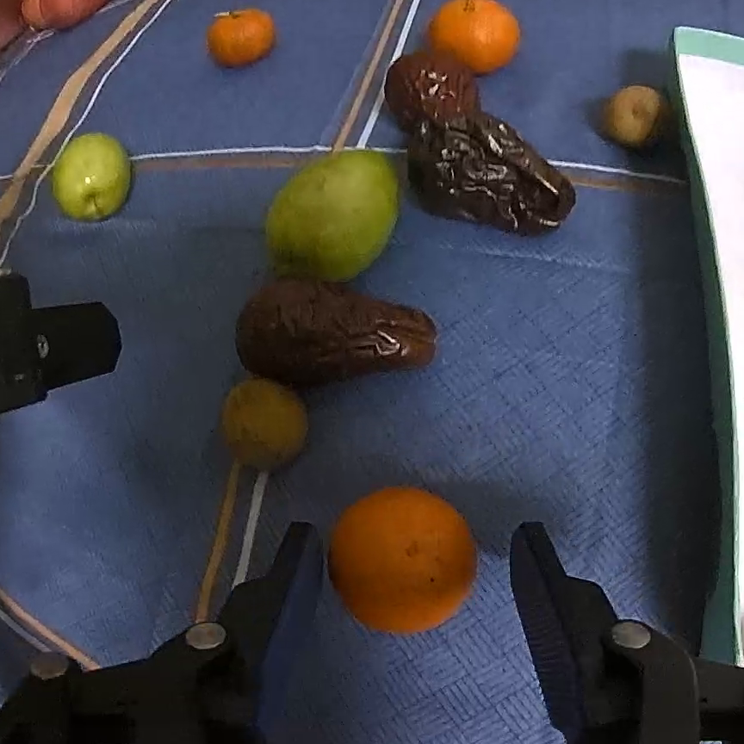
For the orange at (402, 557) to end up at the white tray at (708, 220), does it shift right or left?
Right

Would you say the orange at (402, 557) is narrower than 8.5 cm? Answer yes or no.
Yes

How should the blue checked worktop at (500, 411) be displaced, using the camera's left/right, up/down and forward/back directions, so that it sits where the white tray at (708, 220) is? Answer in centimetres.
5.9 cm to the right, 5.4 cm up, 2.2 cm back

